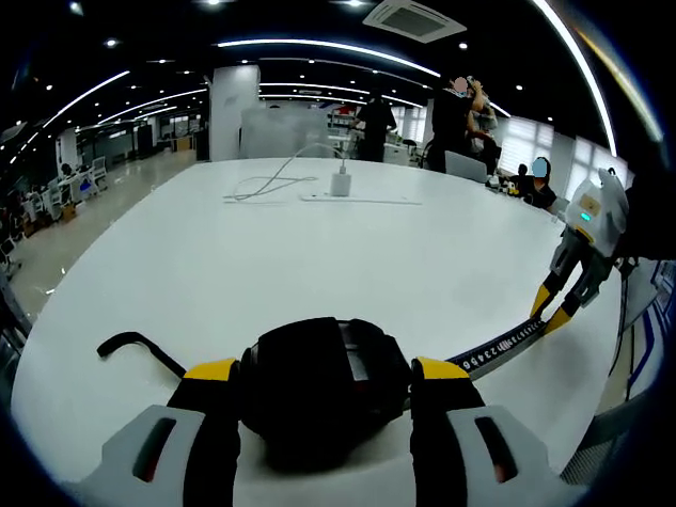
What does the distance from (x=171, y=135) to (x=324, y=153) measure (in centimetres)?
526.3

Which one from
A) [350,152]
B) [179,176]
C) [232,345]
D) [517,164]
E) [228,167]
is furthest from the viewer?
[517,164]

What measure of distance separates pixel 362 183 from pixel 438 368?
631 mm

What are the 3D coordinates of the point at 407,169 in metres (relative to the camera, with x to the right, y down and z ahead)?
(0.352, -0.427, 1.053)

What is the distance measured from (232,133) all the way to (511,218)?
5130 millimetres

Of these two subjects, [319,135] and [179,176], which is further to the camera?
[319,135]

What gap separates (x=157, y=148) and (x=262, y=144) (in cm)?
521.4

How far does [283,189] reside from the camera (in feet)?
1.730

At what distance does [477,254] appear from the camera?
0.355m

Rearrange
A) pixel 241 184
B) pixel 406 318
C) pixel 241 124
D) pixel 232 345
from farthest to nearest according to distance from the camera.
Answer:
pixel 241 124, pixel 241 184, pixel 406 318, pixel 232 345

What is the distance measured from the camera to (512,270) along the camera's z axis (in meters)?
0.322

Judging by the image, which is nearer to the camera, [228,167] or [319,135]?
[228,167]

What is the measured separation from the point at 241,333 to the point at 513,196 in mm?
1659

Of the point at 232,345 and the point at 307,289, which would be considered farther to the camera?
the point at 307,289

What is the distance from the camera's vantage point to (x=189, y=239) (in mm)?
294

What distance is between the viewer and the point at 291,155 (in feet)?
3.436

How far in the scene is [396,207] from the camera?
0.499 m

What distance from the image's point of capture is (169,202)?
42.3cm

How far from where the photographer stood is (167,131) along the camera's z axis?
3.687m

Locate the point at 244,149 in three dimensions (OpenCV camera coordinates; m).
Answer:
(-0.468, -0.524, 0.983)

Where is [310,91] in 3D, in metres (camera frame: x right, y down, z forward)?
(-0.725, -4.424, 4.971)

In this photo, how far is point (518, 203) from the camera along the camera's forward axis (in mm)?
988

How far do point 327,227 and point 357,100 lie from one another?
641.1cm
